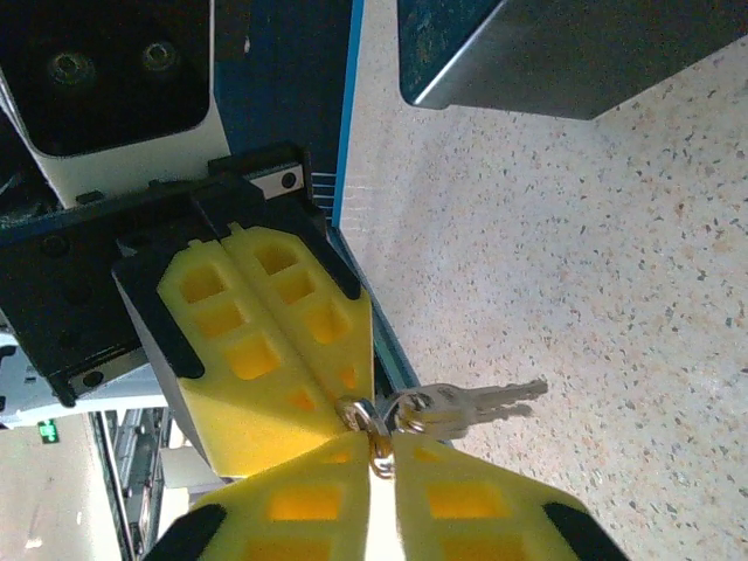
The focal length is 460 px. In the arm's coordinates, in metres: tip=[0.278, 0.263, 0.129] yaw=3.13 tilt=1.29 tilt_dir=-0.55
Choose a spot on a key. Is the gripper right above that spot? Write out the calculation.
Key: pixel (442, 411)
Spot straight below the gripper: (458, 446)
Error right in the picture ≈ -0.004 m
Error up in the picture ≈ 0.007 m
Picture right, in the arm's axes = (cos(yaw), sin(yaw)) = (cos(3.13), sin(3.13)) = (-1.000, 0.012)
Picture up, in the arm's axes = (-sin(yaw), cos(yaw)) = (-0.012, -1.000)
Move = error right * picture right + error up * picture up = -0.004 * (-1.000, 0.012) + 0.007 * (-0.012, -1.000) = (0.004, -0.007) m
Target = tip + move = (0.278, 0.263) + (0.004, -0.007) = (0.282, 0.256) m
Length of the move = sqrt(0.004^2 + (-0.007)^2) = 0.008 m
Lined up (within 0.02 m)? 0.008 < 0.02, so yes
